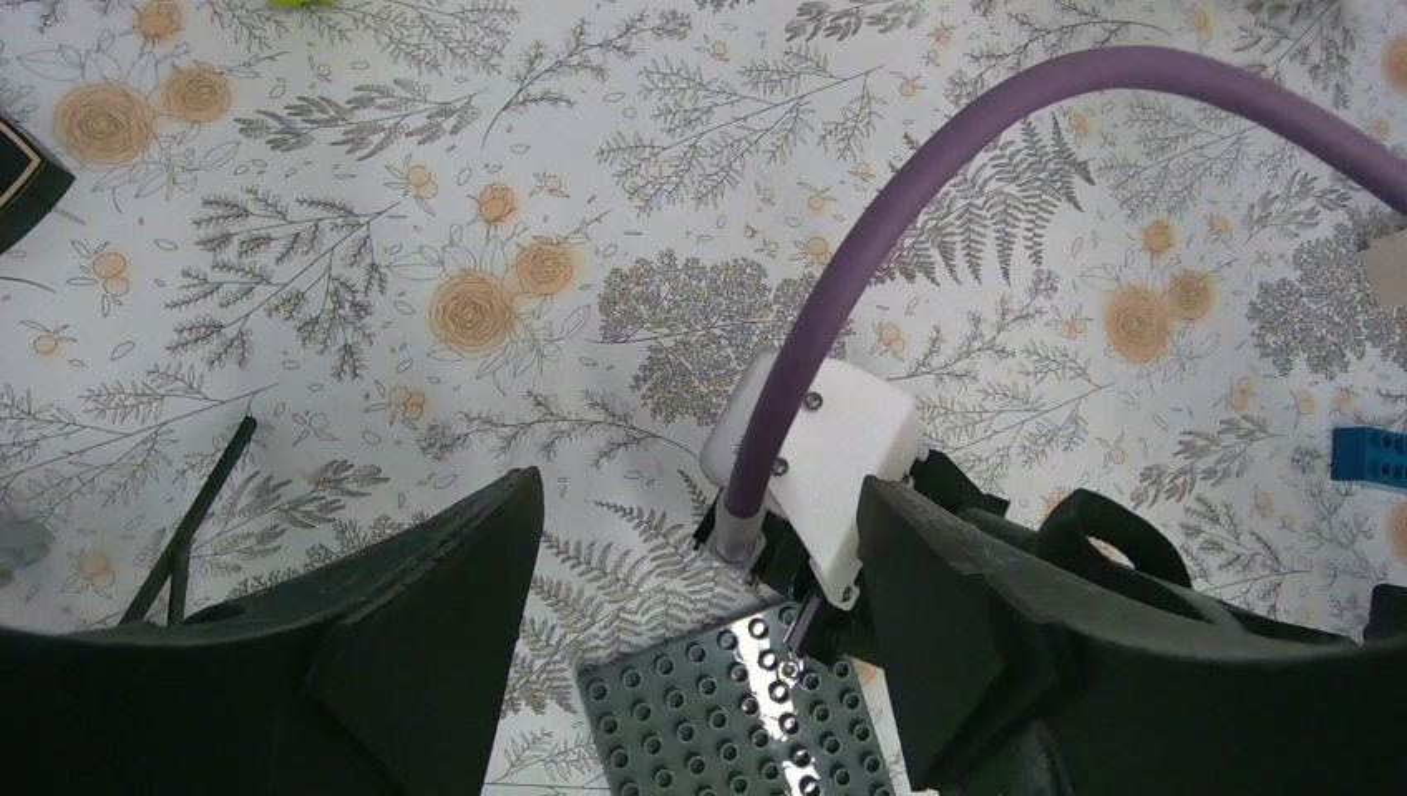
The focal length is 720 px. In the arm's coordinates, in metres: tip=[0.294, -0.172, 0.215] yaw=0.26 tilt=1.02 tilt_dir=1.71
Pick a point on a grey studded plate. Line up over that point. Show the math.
Grey studded plate: pixel (720, 717)
Where the gripper would land: (696, 495)
Error right in the image ≈ 0.047 m
Error up in the image ≈ -0.102 m
Image right, in the arm's axes = (cos(yaw), sin(yaw)) = (cos(0.26), sin(0.26)) = (0.966, 0.257)
Image up, in the arm's axes = (-sin(yaw), cos(yaw)) = (-0.257, 0.966)
Move = error right · image right + error up · image up = 0.047 · (0.966, 0.257) + (-0.102) · (-0.257, 0.966) = (0.072, -0.086) m
Goal = tip + move = (0.294, -0.172) + (0.072, -0.086) = (0.366, -0.258) m
Length of the move = √(0.072² + (-0.086)²) = 0.112 m
Lined up already (within 0.02 m)? 0.112 ≥ 0.02, so no
